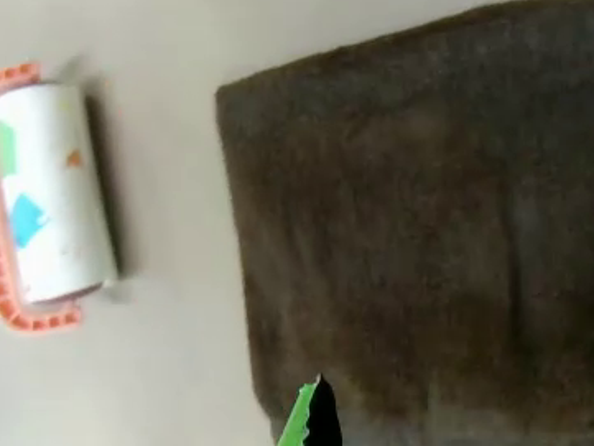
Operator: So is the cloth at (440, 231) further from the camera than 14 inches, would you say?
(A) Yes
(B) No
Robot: (B)
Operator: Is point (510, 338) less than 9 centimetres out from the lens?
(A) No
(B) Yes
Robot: (A)
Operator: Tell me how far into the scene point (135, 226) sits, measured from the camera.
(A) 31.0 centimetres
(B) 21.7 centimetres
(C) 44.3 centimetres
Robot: (A)
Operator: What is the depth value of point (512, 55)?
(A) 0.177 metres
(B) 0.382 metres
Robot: (A)
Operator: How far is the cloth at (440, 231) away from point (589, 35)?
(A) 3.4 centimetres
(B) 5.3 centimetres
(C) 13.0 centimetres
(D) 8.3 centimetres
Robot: (D)
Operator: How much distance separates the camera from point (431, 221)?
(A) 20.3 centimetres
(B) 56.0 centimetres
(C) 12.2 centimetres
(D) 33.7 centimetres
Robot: (A)
